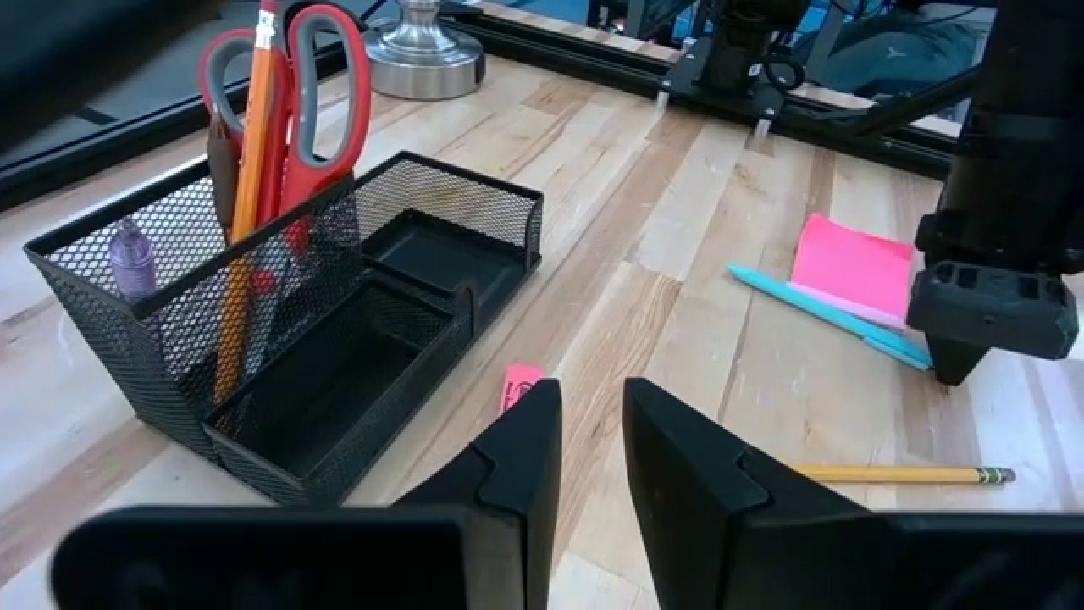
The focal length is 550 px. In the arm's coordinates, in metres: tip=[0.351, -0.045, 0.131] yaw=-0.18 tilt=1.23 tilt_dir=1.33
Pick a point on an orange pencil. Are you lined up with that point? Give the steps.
Orange pencil: pixel (254, 153)
Going straight down, the gripper lands: below the picture
Gap right in the picture ≈ -0.125 m
Gap up in the picture ≈ 0.138 m
Picture right, in the arm's axes = (cos(yaw), sin(yaw)) = (cos(-0.18), sin(-0.18)) = (0.984, -0.179)
Picture up, in the arm's axes = (-sin(yaw), cos(yaw)) = (0.179, 0.984)
Move = gap right × picture right + gap up × picture up = -0.125 × (0.984, -0.179) + 0.138 × (0.179, 0.984) = (-0.098, 0.158) m
Target = tip + move = (0.351, -0.045) + (-0.098, 0.158) = (0.253, 0.113) m
Distance to move = √((-0.098)² + 0.158²) = 0.186 m
Lined up (within 0.02 m)? 0.186 ≥ 0.02, so no
